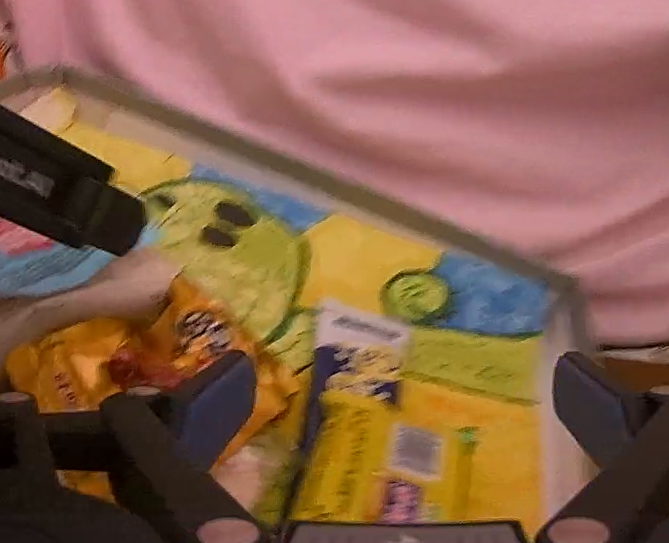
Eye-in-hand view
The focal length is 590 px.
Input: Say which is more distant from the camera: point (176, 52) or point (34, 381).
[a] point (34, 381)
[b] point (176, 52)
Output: b
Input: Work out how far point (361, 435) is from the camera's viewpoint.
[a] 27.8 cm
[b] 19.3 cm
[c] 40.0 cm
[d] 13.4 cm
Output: b
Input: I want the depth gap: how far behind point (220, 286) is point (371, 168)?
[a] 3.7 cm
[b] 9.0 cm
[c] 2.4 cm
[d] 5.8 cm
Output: d
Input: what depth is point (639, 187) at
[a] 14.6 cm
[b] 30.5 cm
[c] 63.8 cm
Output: b
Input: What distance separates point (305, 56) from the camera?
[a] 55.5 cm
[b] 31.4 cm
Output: b
